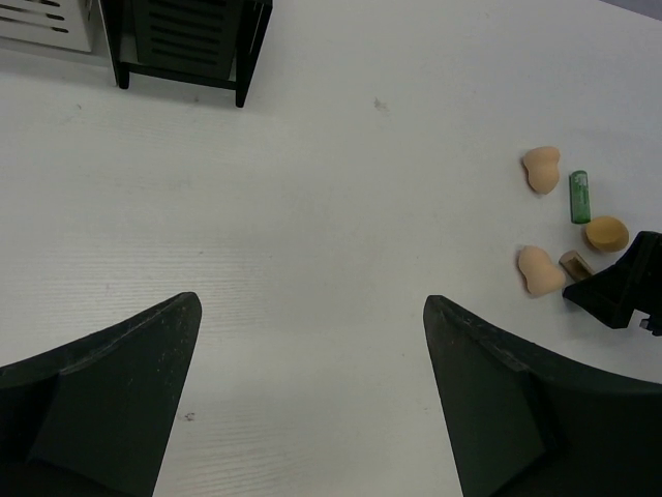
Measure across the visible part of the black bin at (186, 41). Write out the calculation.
True size: about 7.7 cm
Opposite edges: (136, 39), (236, 39)
Size in the image = 236 - 136 = 100 px
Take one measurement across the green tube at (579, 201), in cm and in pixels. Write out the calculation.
True size: about 7.0 cm
Opposite edges: (577, 170), (581, 224)
Size in the image = sqrt((581 - 577)^2 + (224 - 170)^2) = 54 px
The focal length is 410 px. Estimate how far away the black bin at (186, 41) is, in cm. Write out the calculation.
Distance = focal length * true size / size in the image = 410 * 7.7 / 100 = 31.6 cm
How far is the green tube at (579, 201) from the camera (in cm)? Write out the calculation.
Distance = focal length * true size / size in the image = 410 * 7.0 / 54 = 53.1 cm
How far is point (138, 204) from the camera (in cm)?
33.3
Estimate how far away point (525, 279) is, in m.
0.454
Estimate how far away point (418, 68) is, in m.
0.468
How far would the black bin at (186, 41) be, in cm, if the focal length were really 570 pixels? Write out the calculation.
Distance = focal length * true size / size in the image = 570 * 7.7 / 100 = 43.9 cm
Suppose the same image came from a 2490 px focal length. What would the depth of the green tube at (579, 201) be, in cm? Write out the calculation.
Distance = focal length * true size / size in the image = 2490 * 7.0 / 54 = 322.8 cm
